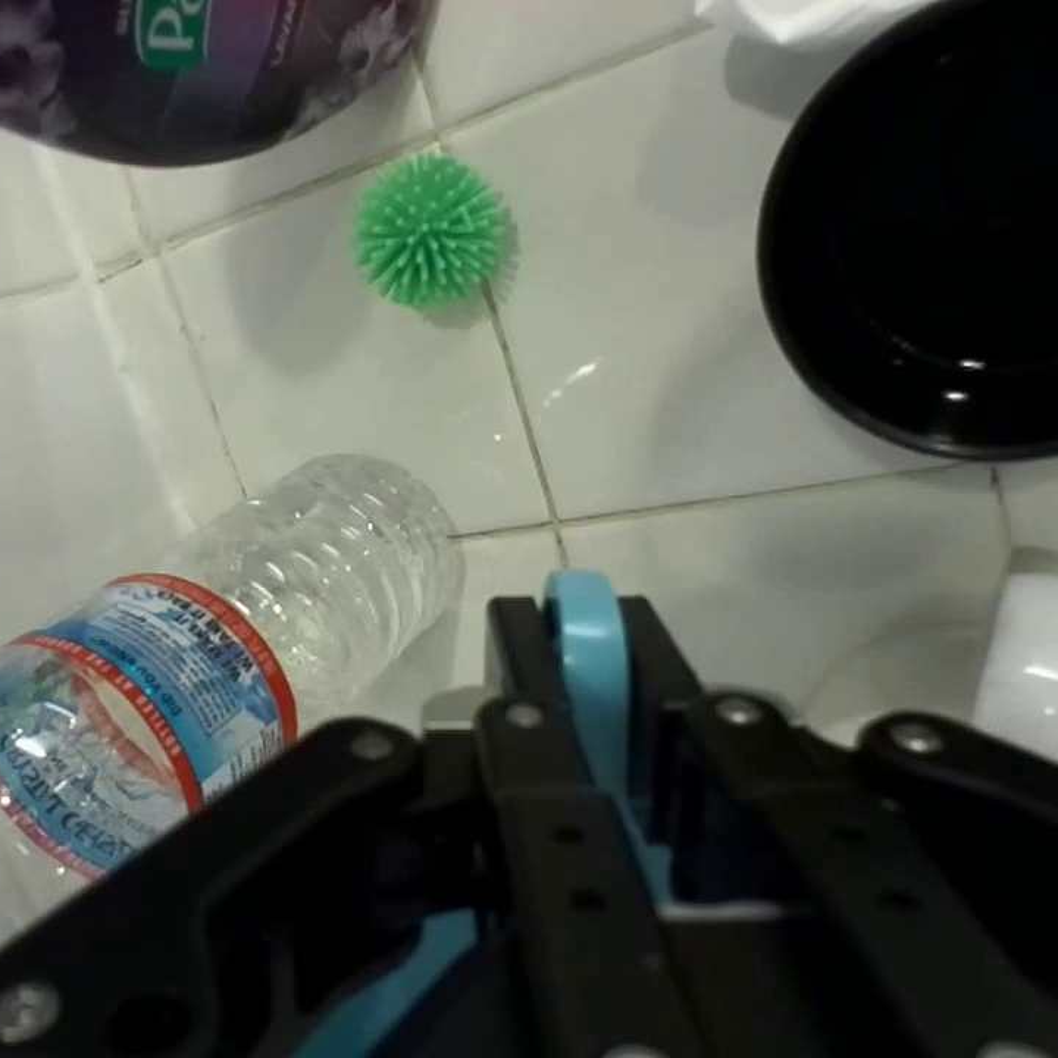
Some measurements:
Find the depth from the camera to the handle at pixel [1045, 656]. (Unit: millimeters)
192 millimeters
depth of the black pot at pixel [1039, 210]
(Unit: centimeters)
21.4 centimeters
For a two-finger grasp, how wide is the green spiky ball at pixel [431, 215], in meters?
0.037 meters
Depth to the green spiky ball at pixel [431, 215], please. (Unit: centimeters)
26.6 centimeters
